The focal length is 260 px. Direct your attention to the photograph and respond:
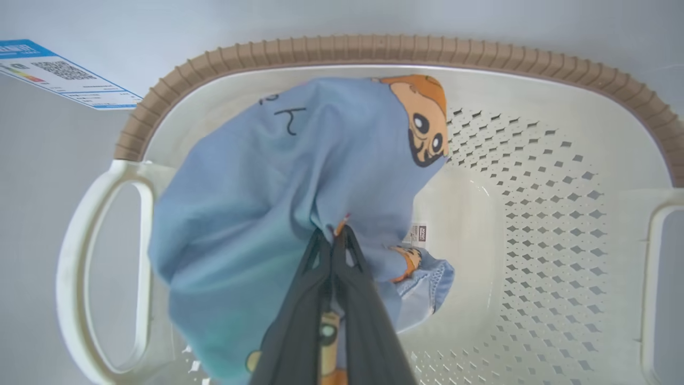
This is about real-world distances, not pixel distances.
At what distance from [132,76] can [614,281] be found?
0.335m

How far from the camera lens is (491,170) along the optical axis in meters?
0.235

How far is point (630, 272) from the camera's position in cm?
14.0

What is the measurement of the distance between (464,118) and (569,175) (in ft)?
0.257

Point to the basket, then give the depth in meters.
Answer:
[561,160], 0.173 meters

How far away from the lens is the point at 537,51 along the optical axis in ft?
0.431

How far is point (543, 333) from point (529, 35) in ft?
0.659

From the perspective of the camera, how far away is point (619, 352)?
0.139 meters

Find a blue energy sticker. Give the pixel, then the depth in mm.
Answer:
(59, 74), 167 mm

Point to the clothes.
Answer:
(257, 202)

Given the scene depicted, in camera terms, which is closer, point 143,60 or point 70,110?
point 143,60

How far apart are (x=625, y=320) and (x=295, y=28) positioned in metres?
0.241

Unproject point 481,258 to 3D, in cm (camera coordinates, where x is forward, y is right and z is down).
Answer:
(24.8, 13.4, 6.7)

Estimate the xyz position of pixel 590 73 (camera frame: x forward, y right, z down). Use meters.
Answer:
(0.125, 0.125, -0.057)

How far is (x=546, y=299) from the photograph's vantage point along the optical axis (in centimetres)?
19.2

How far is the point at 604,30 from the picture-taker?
13.1 centimetres

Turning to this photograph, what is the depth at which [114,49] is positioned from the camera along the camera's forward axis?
0.143m

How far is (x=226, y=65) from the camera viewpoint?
0.132m

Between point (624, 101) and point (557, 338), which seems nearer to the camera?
point (624, 101)
